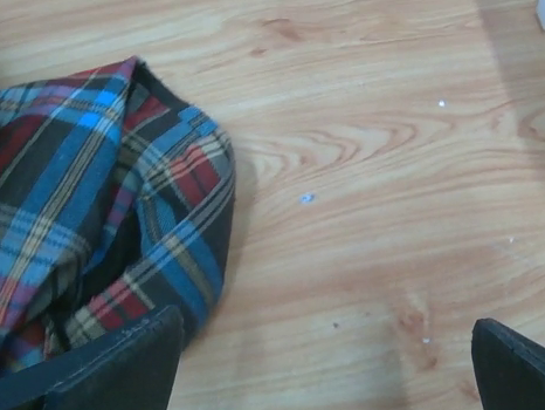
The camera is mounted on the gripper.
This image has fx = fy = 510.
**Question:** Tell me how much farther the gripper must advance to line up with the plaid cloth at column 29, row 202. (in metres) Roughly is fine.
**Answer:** ~0.05 metres

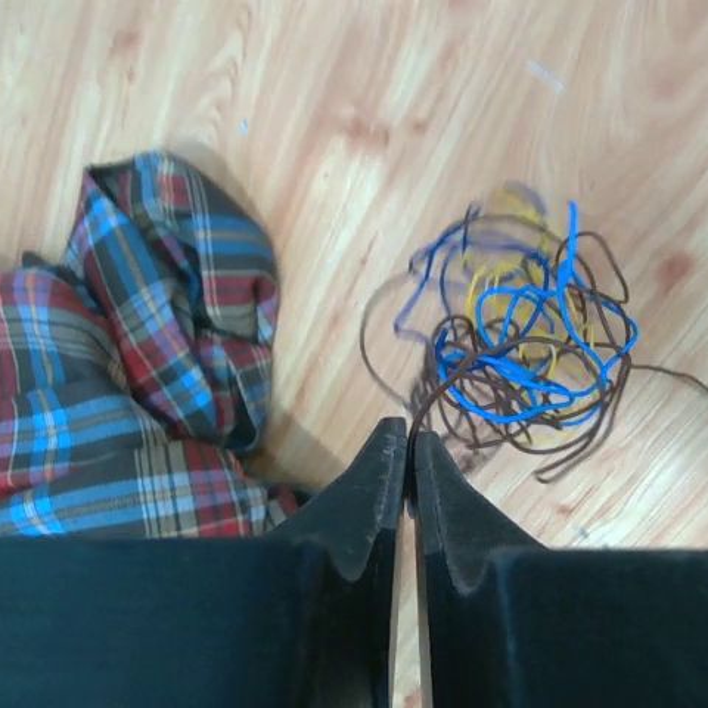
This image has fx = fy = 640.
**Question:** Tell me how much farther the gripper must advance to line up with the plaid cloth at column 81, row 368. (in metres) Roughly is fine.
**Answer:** ~0.12 metres

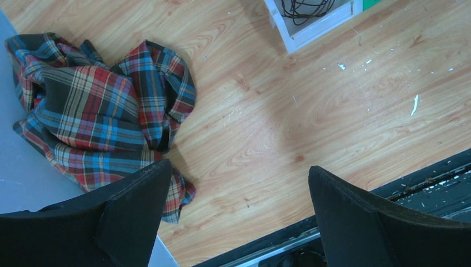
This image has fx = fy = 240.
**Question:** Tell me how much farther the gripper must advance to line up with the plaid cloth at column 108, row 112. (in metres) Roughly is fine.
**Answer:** ~0.17 metres

